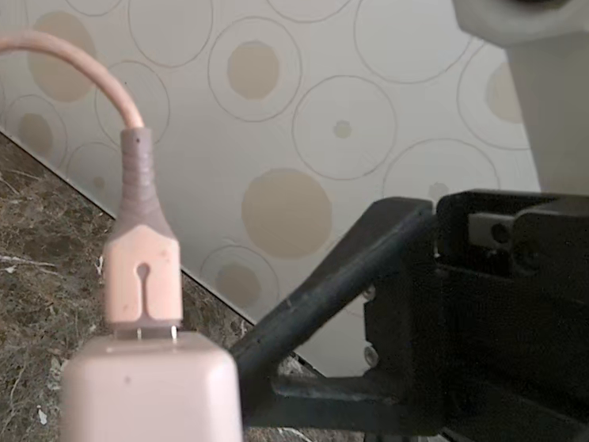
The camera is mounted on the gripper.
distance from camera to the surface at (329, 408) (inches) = 6.0
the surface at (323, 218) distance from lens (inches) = 24.6
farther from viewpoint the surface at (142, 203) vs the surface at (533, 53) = surface at (533, 53)
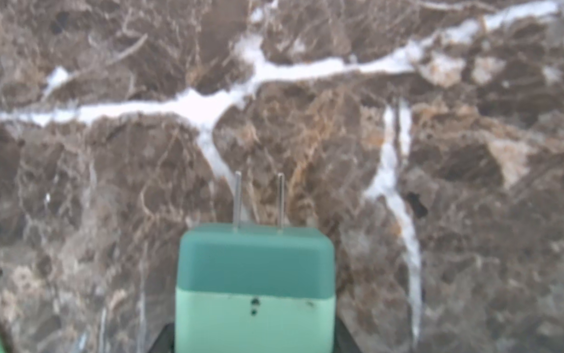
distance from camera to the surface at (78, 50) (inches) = 4.3
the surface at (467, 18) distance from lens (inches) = 4.3
